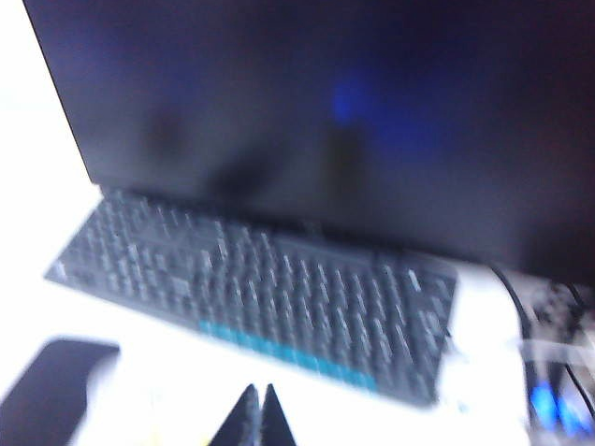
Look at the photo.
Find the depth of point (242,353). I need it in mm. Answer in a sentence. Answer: I'd say 421 millimetres.
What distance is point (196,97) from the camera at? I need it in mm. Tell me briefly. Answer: 373 millimetres or so.
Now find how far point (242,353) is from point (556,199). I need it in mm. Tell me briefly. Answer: ~306 millimetres
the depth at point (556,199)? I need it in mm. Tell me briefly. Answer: 321 millimetres or so.
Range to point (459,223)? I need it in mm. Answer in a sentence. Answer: It's about 367 millimetres away.
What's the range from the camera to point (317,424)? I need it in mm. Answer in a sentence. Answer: The camera is 366 millimetres from point (317,424).
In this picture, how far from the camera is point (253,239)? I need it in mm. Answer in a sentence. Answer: It's about 472 millimetres away.
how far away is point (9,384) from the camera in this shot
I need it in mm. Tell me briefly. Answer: Somewhere near 399 millimetres.
